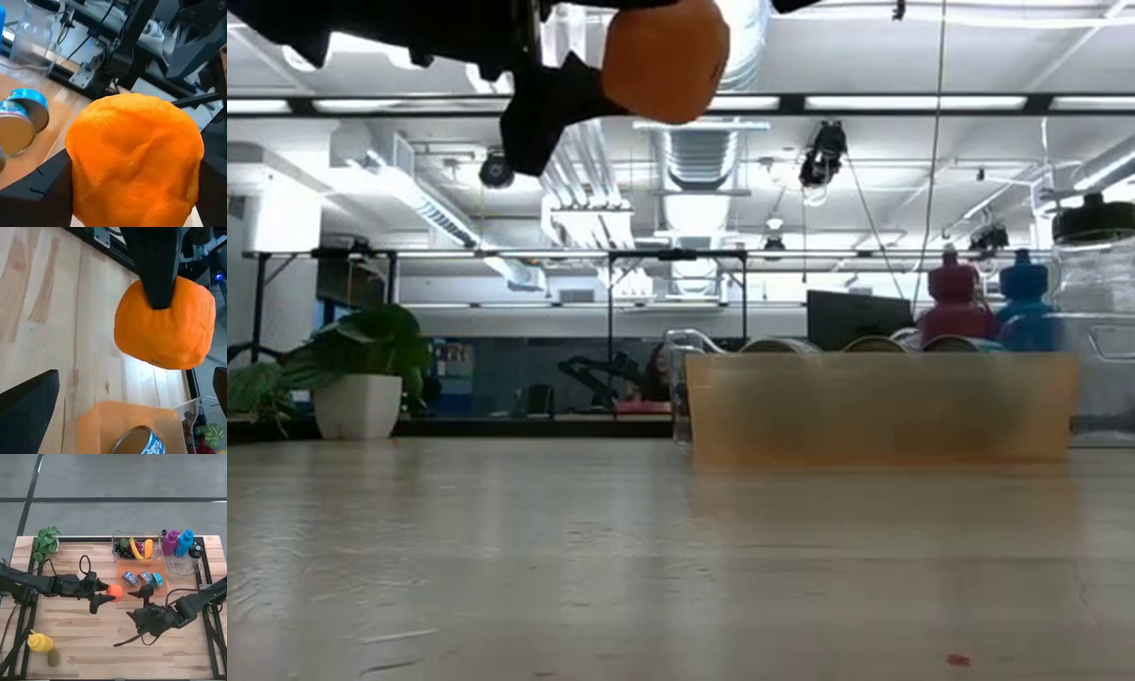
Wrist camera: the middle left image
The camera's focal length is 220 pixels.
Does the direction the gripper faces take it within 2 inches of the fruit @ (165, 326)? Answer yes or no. Yes
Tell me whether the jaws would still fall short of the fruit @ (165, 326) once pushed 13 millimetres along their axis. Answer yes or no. Yes
